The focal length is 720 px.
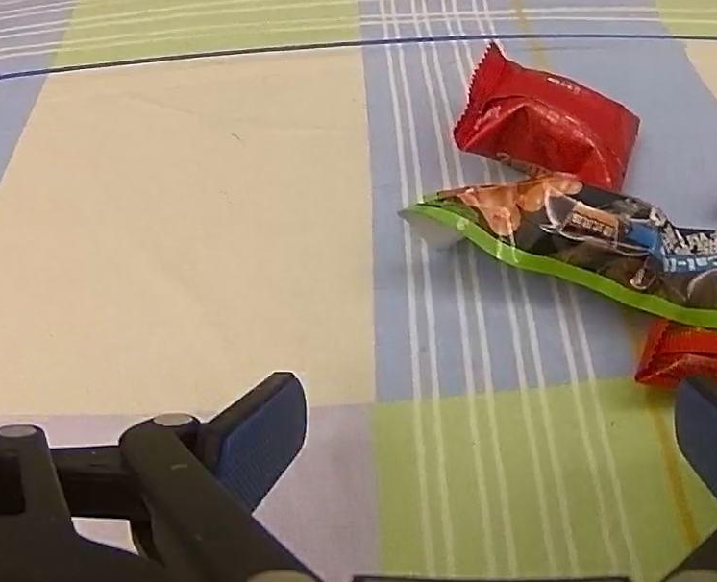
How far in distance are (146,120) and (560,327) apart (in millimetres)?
178

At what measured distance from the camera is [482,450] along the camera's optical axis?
18.1 cm

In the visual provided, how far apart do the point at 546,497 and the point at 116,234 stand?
0.160 metres

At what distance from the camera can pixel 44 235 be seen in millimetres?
238

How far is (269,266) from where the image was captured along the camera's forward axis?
0.225m

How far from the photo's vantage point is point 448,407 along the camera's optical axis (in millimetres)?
190

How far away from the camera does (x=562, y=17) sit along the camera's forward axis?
30.7cm

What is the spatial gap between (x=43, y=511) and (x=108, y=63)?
0.265 m

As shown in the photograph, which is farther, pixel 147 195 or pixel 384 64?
pixel 384 64

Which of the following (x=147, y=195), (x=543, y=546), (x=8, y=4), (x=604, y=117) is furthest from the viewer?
(x=8, y=4)

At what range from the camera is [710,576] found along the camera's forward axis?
0.060m

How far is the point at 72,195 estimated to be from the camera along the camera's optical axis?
25.0 cm

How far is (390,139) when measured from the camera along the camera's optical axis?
0.851 feet

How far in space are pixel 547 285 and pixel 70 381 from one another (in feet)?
0.483

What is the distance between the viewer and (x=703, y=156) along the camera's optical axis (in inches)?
9.69

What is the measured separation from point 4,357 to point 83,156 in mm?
91

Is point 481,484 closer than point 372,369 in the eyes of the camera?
Yes

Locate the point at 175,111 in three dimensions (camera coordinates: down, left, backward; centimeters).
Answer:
(-6.9, 7.5, -27.6)

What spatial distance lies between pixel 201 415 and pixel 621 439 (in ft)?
0.371

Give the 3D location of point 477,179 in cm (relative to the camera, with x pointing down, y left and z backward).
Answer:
(-3.9, -4.1, -24.5)

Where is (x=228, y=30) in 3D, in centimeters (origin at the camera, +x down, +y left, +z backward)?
(-11.7, 6.3, -31.0)

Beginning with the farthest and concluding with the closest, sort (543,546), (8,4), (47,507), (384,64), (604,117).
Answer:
(8,4)
(384,64)
(604,117)
(543,546)
(47,507)

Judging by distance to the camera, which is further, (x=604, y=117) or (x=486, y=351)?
(x=604, y=117)
